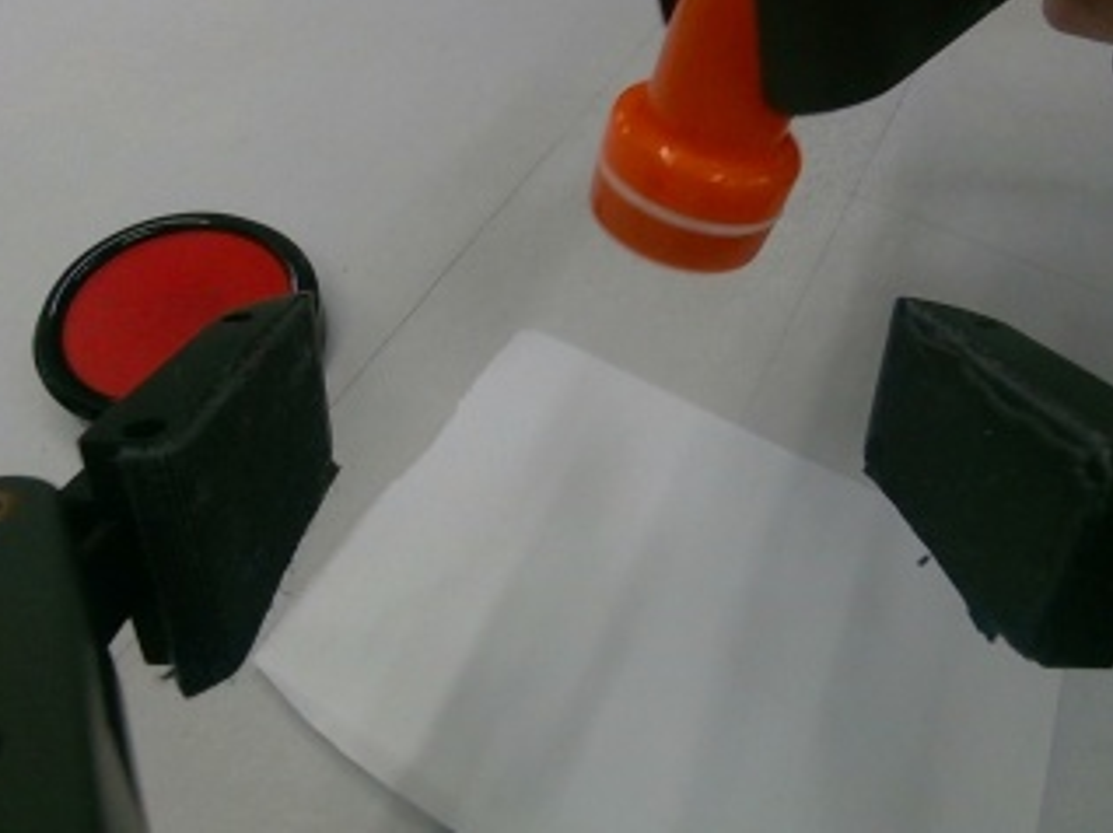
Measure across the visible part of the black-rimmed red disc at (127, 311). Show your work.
Physical size ≈ 6.5 cm
Edge pixels: (37, 362), (273, 231)
Apparent size = √((273 − 37)² + (362 − 231)²) = 270 px
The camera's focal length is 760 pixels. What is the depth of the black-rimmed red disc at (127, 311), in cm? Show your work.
Depth = focal length × physical size / apparent size = 760 × 6.5 / 270 = 18.3 cm
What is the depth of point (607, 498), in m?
0.182
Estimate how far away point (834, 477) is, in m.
0.188
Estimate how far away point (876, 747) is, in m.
0.154
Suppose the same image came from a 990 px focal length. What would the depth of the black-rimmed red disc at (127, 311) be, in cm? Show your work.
Depth = focal length × physical size / apparent size = 990 × 6.5 / 270 = 23.8 cm
